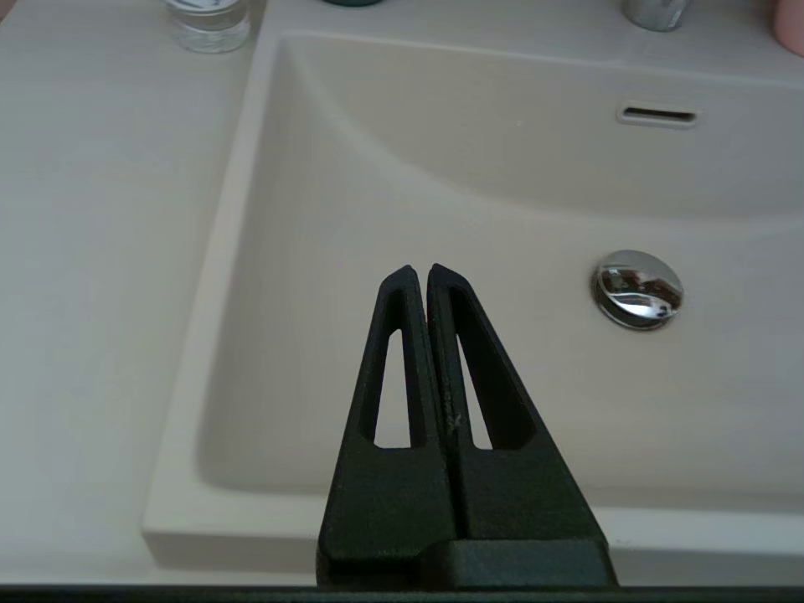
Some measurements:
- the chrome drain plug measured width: 6.7 centimetres
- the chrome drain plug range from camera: 42.4 centimetres
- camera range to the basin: 45.2 centimetres
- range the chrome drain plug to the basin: 18.4 centimetres
